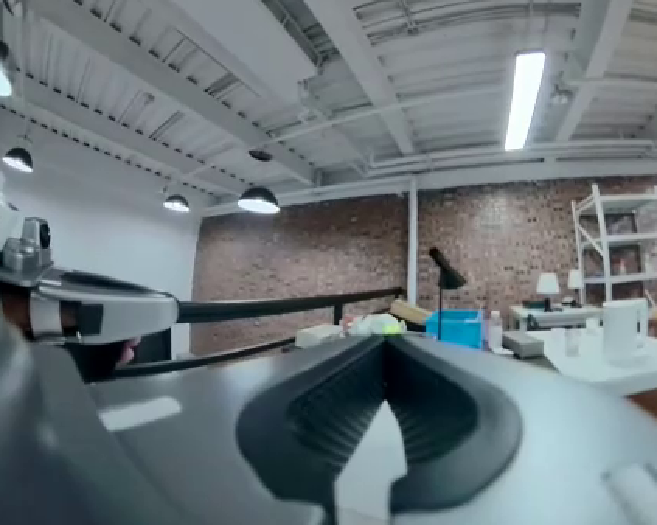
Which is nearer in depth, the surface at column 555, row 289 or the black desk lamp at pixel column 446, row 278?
the black desk lamp at pixel column 446, row 278
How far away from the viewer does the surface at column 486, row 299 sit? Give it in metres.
2.469m
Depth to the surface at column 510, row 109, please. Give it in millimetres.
1174mm
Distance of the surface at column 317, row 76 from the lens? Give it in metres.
1.900m
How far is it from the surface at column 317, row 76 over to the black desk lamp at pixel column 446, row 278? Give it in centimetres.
222.0cm
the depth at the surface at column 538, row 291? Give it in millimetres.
1616mm
